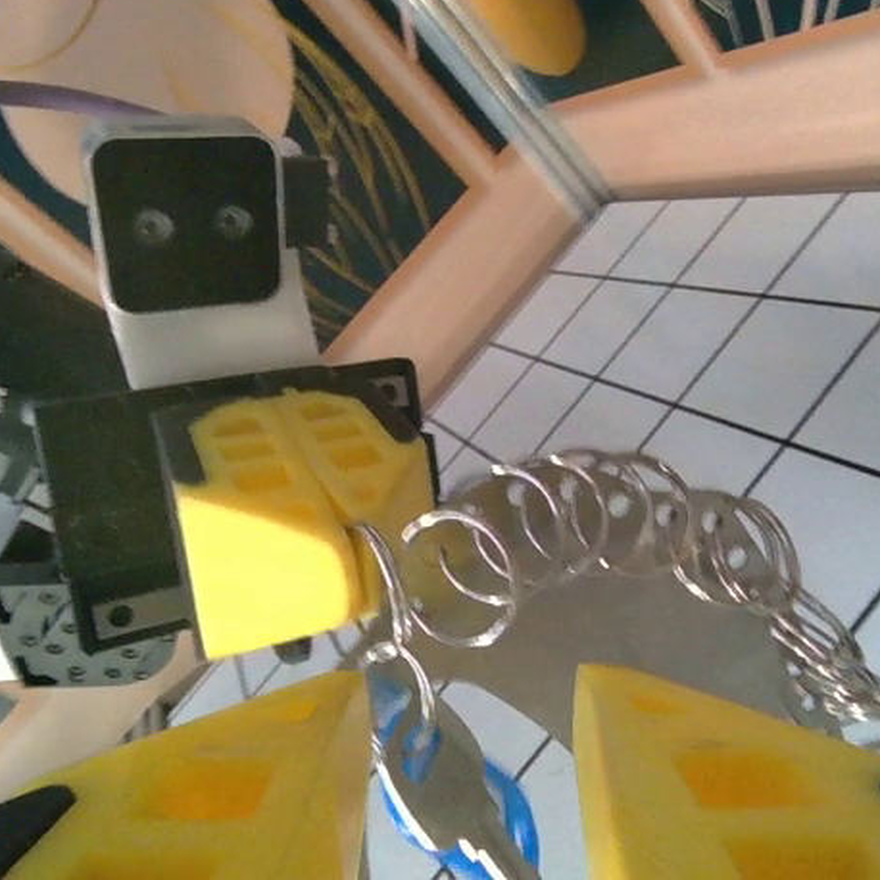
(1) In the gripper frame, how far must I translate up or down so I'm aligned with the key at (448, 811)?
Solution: 4.1 cm down in the wrist view.
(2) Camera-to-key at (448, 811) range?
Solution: Approximately 12.5 cm.
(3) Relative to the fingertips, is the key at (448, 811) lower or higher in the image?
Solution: In the image, the key at (448, 811) appears lower than the fingertips.
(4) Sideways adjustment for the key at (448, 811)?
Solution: Maybe 0.3 cm to the left.
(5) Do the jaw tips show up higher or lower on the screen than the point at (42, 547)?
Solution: In the shot, the jaw tips appear lower than the point at (42, 547).
